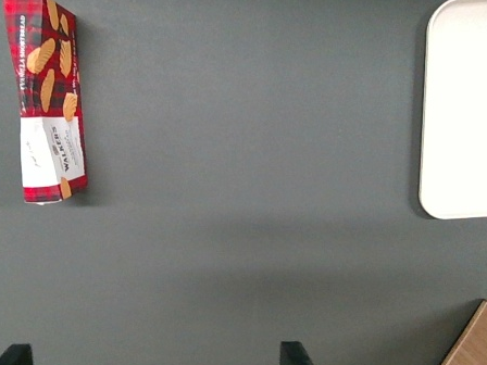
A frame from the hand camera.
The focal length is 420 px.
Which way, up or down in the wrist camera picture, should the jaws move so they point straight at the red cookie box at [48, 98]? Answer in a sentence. Going by the hand-eye camera, the hand must shift toward the red cookie box at [48, 98] up.
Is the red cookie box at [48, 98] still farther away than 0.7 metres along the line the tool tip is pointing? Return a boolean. false
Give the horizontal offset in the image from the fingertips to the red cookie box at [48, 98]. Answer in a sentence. For the fingers to line up with the red cookie box at [48, 98], the hand should shift 0.135 metres left.
